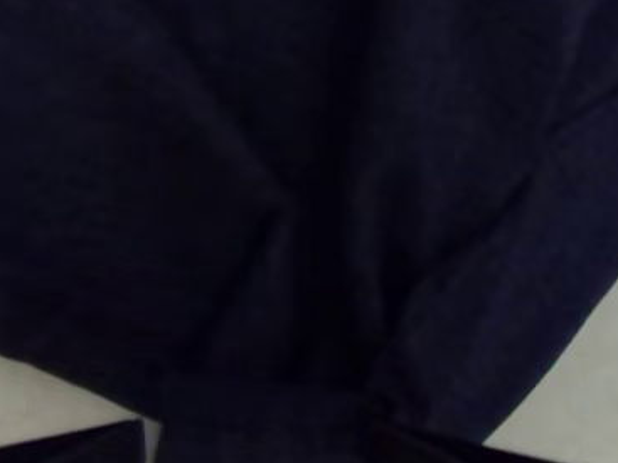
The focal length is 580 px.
- Distance of point x=293, y=186 from the lens (m)? Number only.
= 0.130
- Does point x=448, y=118 or point x=393, y=438 sit farther from the camera?
= point x=448, y=118
- Next, the distance between point x=293, y=186 and point x=393, y=438. Use m. Number only.
= 0.060
- closer one? point x=593, y=157 / point x=61, y=270
= point x=61, y=270
- Let me check the distance from point x=448, y=118 to point x=310, y=453. Use m. Number only.
= 0.091
- how far point x=61, y=270 from point x=79, y=409
Use m. Number only.
= 0.039
- Looking at this photo, what's the depth of point x=79, y=409 (m)? Number only.
= 0.128
